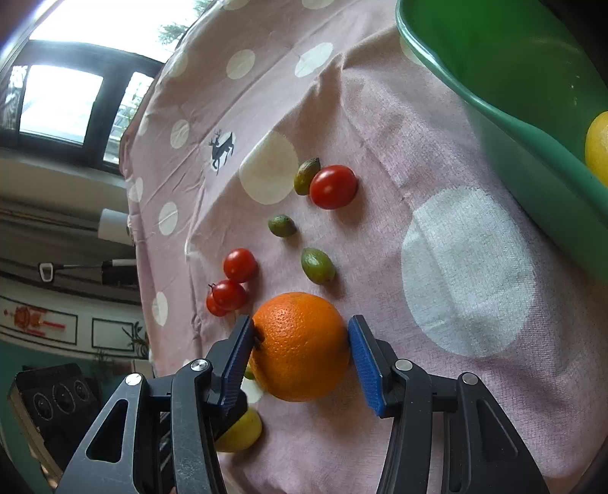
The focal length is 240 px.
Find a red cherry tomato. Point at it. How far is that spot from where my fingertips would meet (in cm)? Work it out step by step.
Where the fingertips would meet: pixel (304, 324), depth ≈ 12.9 cm
Red cherry tomato: pixel (334, 184), depth ≈ 13.5 cm
Forward = object depth - fingertip depth = 13.5 - 12.9 = 0.6 cm
Right of the fingertips ≈ 1.8 cm
Down from the fingertips ≈ -8.2 cm
Total distance = √(forward² + right² + down²) = √(0.6² + 1.8² + (-8.2)²) = 8.4 cm
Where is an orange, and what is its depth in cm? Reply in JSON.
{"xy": [300, 359], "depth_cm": 9.8}
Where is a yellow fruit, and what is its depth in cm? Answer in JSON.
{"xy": [246, 431], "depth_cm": 14.4}
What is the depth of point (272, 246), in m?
0.20
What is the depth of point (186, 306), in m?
0.33
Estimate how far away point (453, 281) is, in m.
0.08
